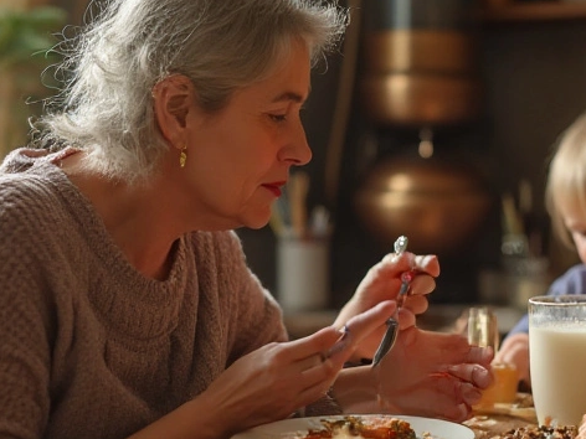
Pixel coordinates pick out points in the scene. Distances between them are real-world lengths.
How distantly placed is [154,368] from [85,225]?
209 mm

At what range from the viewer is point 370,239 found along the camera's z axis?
411cm

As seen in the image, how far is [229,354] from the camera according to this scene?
1864 millimetres

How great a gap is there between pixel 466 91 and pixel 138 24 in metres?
2.18

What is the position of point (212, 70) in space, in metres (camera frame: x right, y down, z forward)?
(-0.09, -0.18, 1.61)

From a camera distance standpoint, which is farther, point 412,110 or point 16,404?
point 412,110

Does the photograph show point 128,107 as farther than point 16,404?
Yes

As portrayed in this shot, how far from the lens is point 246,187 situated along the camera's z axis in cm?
164

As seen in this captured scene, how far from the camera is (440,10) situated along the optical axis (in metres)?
3.66

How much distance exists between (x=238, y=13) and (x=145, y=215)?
0.27 meters

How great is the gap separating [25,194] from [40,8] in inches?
69.0

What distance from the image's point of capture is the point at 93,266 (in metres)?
1.55

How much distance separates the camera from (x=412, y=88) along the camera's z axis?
3646 millimetres

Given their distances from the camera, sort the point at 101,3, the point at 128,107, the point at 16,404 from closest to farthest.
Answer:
the point at 16,404
the point at 128,107
the point at 101,3

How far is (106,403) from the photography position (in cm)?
153

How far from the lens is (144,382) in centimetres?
164

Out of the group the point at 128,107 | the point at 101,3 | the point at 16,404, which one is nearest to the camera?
the point at 16,404

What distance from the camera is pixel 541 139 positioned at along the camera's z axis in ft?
13.2

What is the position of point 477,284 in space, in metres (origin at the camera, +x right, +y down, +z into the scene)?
(0.56, 0.20, 4.01)

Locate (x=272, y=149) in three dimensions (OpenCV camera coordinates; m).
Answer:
(-0.02, -0.09, 1.65)

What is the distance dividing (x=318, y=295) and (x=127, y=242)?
2025 millimetres

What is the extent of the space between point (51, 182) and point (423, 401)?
58cm

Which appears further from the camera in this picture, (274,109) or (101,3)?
(101,3)
